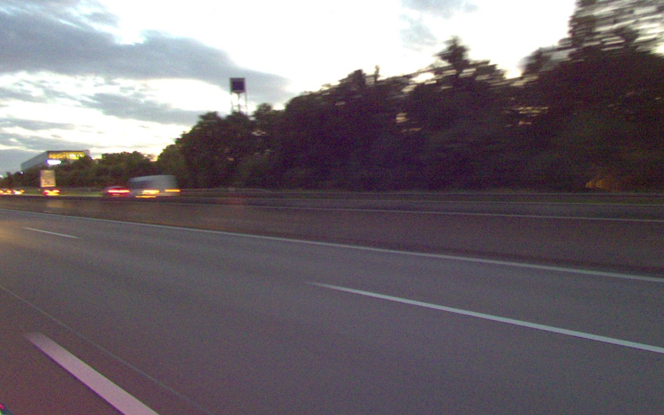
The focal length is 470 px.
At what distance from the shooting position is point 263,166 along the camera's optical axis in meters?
60.1

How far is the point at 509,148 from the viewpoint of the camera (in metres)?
36.7

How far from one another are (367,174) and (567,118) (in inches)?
741

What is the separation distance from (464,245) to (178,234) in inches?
406

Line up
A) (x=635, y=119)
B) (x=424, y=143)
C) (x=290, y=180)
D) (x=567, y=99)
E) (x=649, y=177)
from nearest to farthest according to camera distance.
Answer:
(x=649, y=177) → (x=635, y=119) → (x=567, y=99) → (x=424, y=143) → (x=290, y=180)

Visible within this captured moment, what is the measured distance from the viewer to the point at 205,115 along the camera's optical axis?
2782 inches

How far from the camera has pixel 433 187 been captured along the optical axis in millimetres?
40114

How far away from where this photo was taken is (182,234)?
52.6 ft

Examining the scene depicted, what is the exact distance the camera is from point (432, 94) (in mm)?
42459

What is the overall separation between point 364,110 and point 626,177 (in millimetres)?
28891

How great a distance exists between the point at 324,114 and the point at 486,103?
58.2 feet

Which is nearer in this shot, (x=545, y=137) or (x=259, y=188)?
(x=545, y=137)

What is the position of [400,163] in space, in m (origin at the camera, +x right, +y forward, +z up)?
(6.75, 45.57, 4.18)

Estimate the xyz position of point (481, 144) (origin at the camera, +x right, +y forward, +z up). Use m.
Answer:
(12.10, 36.89, 4.92)

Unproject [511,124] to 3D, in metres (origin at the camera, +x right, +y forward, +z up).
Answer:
(15.71, 39.36, 7.00)

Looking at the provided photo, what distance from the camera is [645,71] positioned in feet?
104

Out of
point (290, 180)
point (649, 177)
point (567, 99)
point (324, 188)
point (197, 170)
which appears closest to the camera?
point (649, 177)

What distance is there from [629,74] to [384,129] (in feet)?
67.6

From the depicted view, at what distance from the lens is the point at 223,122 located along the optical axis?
216 ft

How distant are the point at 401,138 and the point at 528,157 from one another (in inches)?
459

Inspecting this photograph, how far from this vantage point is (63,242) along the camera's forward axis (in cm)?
1433

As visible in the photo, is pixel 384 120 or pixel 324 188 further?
pixel 324 188

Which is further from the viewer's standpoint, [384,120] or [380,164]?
[380,164]
